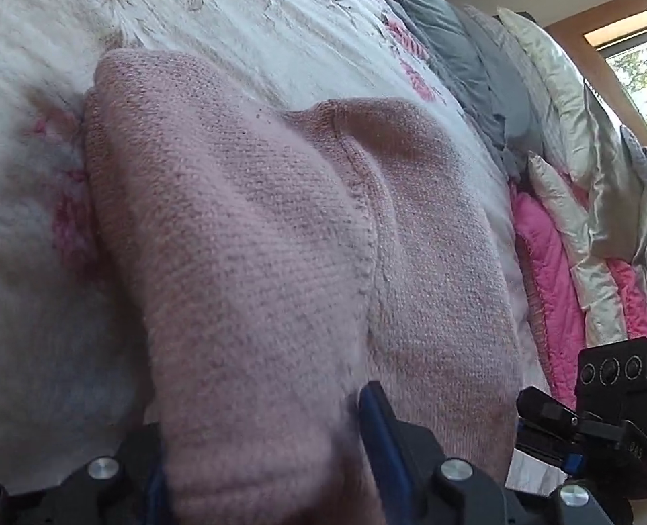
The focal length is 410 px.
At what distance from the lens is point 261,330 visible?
83 mm

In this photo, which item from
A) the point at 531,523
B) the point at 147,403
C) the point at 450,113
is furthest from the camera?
the point at 450,113

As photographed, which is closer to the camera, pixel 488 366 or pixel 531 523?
pixel 531 523

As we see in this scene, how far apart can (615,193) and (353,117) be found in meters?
0.891

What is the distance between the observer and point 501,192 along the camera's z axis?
71.8 cm

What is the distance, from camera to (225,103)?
121 mm

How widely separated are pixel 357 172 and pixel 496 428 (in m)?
0.143

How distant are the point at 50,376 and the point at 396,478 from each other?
8.4 centimetres

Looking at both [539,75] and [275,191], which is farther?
[539,75]

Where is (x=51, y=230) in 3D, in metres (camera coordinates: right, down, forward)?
(-0.072, -0.010, 0.092)

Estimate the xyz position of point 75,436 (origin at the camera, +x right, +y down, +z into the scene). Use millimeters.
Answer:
(-62, 44, 84)

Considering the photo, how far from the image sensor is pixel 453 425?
6.51 inches

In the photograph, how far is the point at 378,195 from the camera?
0.574 ft

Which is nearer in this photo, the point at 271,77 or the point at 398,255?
the point at 398,255

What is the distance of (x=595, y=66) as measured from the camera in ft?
4.145

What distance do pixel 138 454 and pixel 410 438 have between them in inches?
2.40

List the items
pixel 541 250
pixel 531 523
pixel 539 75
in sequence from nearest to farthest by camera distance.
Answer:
pixel 531 523
pixel 541 250
pixel 539 75

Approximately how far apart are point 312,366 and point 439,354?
92mm

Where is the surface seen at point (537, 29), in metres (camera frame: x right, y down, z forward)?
(0.679, -0.730, 1.007)

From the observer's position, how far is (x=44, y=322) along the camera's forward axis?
0.084m

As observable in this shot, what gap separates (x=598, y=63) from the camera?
126.0 cm

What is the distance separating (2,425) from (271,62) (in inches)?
9.85

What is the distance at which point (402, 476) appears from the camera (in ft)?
0.247
